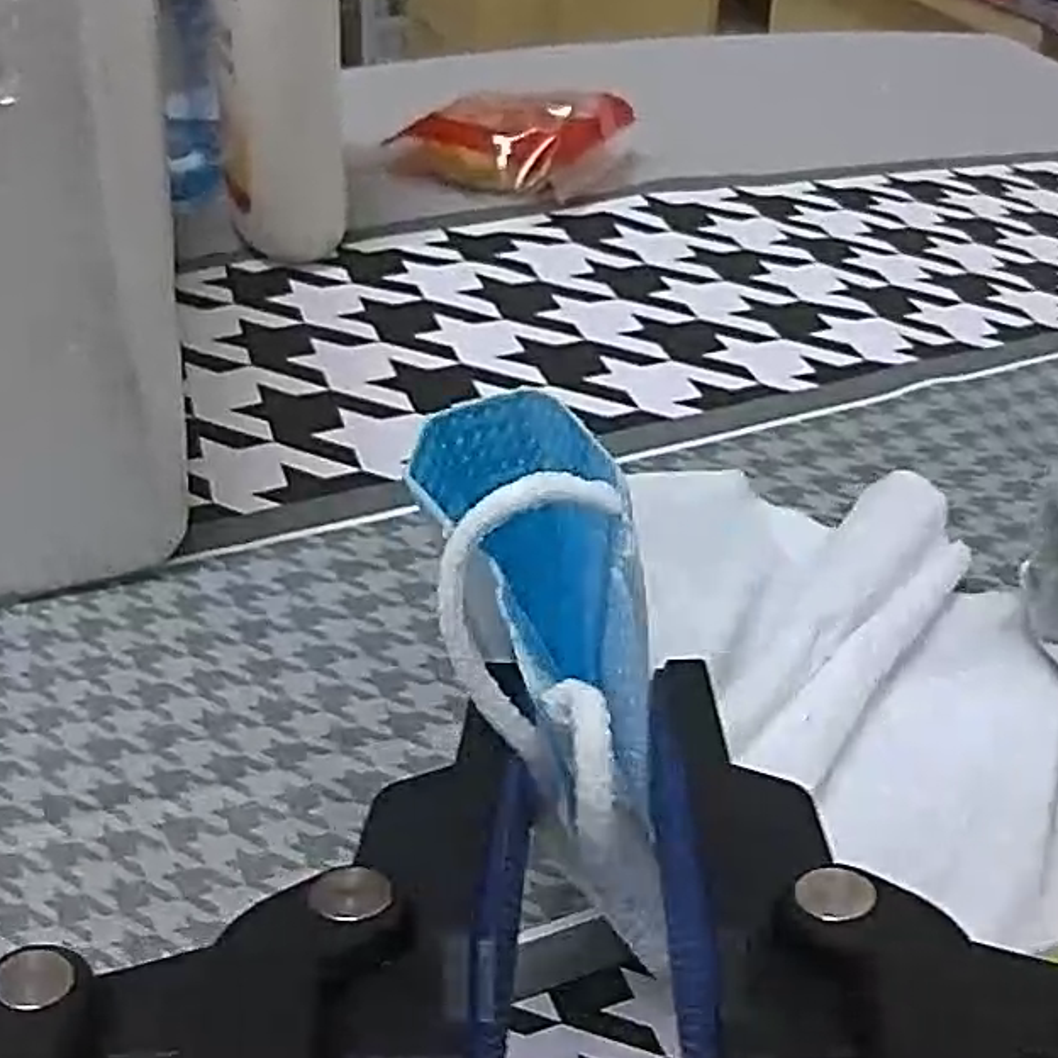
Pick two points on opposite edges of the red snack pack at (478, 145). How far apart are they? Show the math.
Physical size ≈ 8.1 cm
Edges: (395, 148), (621, 141)
Apparent size = √((621 − 395)² + (148 − 141)²) = 226 px
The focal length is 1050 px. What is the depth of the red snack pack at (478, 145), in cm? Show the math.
Depth = focal length × physical size ÷ apparent size = 1050 × 8.1 ÷ 226 = 37.6 cm
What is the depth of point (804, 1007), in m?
0.067
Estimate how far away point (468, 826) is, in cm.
8.7
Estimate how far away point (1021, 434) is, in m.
0.265
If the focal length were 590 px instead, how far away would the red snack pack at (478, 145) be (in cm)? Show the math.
Depth = focal length × physical size ÷ apparent size = 590 × 8.1 ÷ 226 = 21.1 cm
